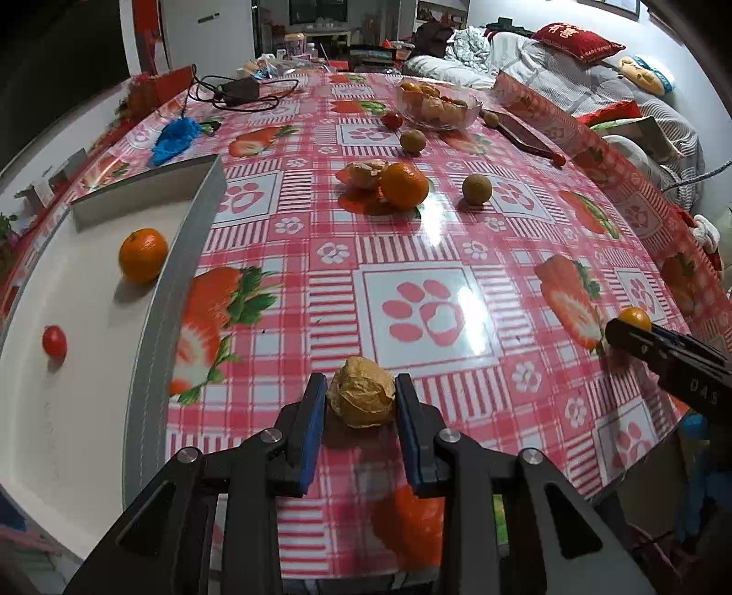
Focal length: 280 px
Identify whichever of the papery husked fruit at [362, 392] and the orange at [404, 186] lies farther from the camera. orange
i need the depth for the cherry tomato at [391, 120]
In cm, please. 27.3
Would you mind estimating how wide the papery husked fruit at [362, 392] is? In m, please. 0.026
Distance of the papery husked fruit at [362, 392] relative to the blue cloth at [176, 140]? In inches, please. 15.4
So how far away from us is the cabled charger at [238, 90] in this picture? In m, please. 0.346
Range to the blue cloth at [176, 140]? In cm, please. 26.4
